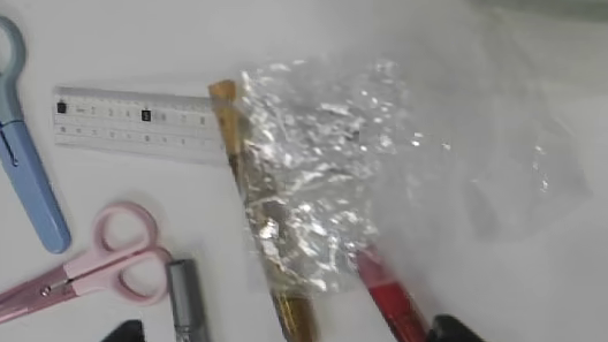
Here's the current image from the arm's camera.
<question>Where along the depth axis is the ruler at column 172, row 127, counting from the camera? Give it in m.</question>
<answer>Around 0.264 metres.</answer>
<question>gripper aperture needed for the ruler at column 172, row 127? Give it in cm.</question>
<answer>Around 2.9 centimetres.</answer>
